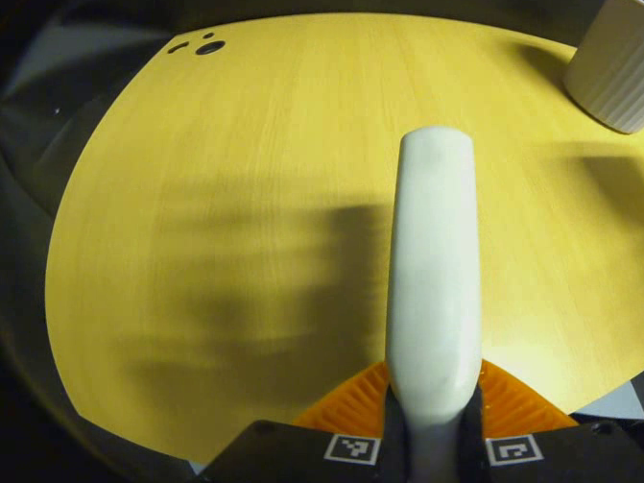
Input: Pixel (x=222, y=31) — depth?
a: 0.875 m
b: 0.427 m
Output: b
Input: The small broom at (x=432, y=254) — depth?
a: 0.183 m
b: 0.041 m
c: 0.111 m
d: 0.067 m
Output: c
Input: The yellow desktop at (x=248, y=187) — depth?
a: 2.358 m
b: 0.266 m
c: 0.551 m
d: 1.140 m
Output: b
Input: Pixel (x=298, y=349) — depth?
a: 0.206 m
b: 0.144 m
Output: a
